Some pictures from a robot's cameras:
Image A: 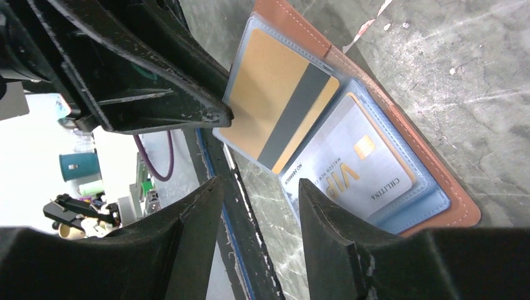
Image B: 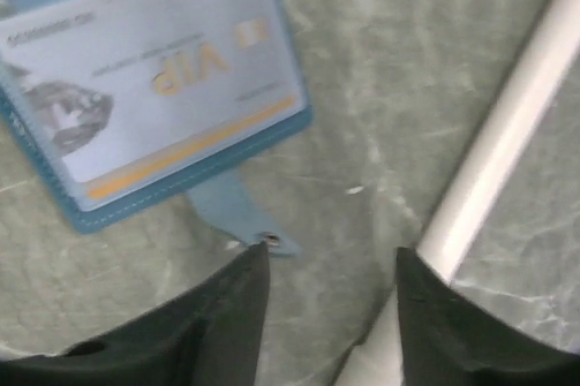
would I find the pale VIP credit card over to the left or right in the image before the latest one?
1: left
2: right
2
